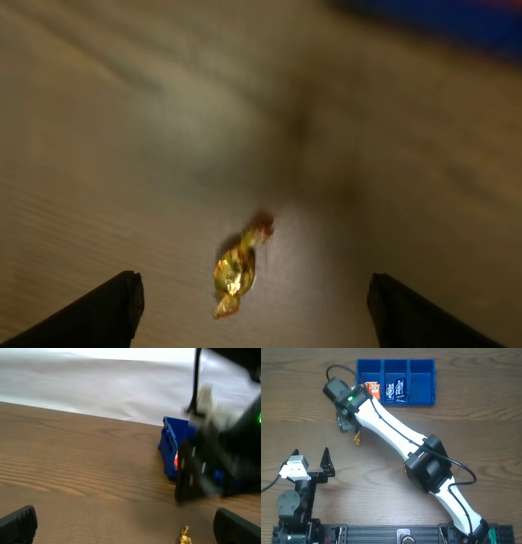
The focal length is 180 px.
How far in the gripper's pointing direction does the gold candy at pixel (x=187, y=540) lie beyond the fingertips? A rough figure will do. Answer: 112 mm
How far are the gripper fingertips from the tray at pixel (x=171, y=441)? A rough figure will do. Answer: 313 mm
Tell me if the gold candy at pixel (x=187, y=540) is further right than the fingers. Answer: yes
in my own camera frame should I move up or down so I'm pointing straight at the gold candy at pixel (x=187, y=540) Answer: down
